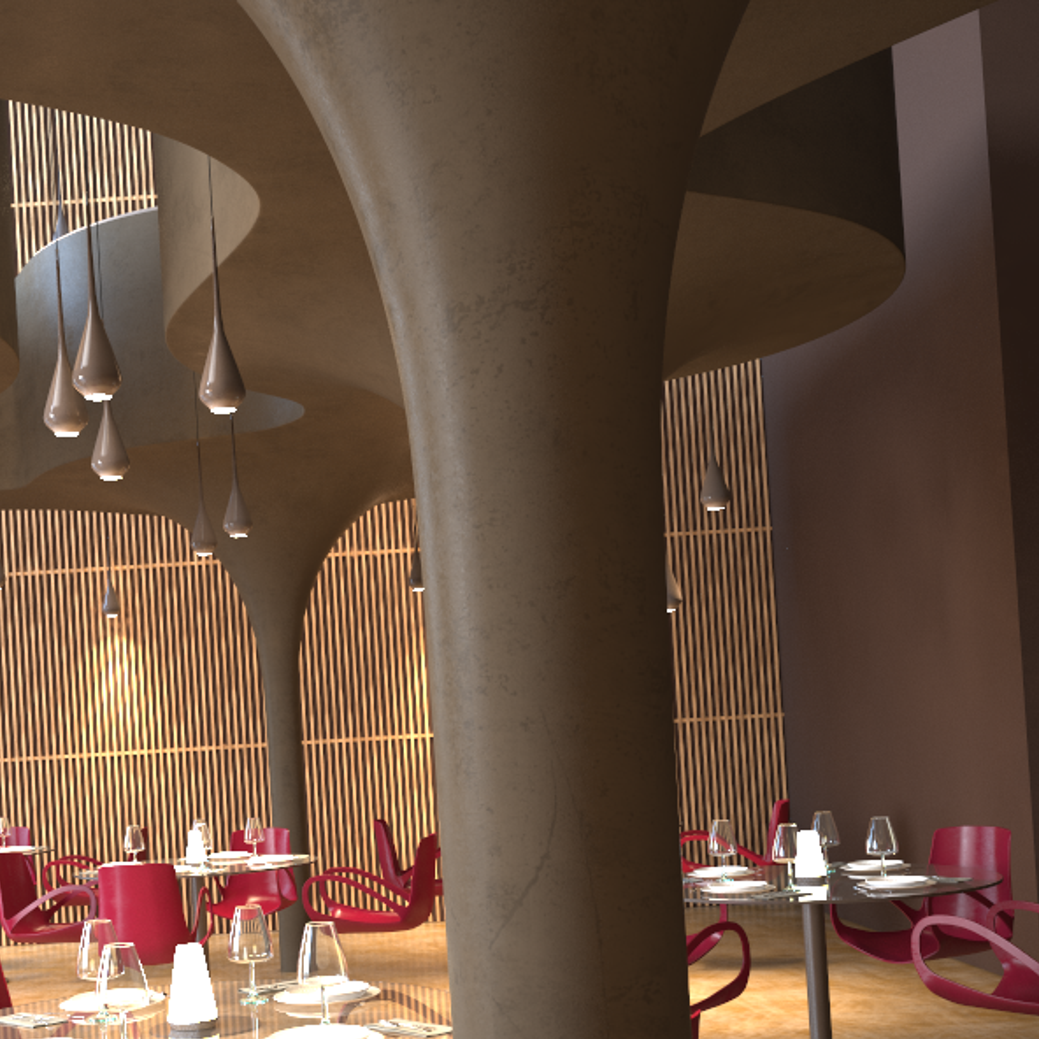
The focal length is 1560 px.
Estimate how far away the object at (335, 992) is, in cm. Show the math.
Edge pixels: (275, 1000), (375, 988)
Real span ≈ 31.2 cm
Span in pixels = √((375 - 275)² + (1000 - 988)²) = 101 px
Distance = focal length · real span / span in pixels = 1560 · 31.2 / 101 = 481.9 cm
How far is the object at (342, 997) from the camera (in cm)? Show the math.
Edge pixels: (275, 1001), (378, 989)
Real span ≈ 32.0 cm
Span in pixels = √((378 - 275)² + (1001 - 989)²) = 104 px
Distance = focal length · real span / span in pixels = 1560 · 32.0 / 104 = 480.0 cm
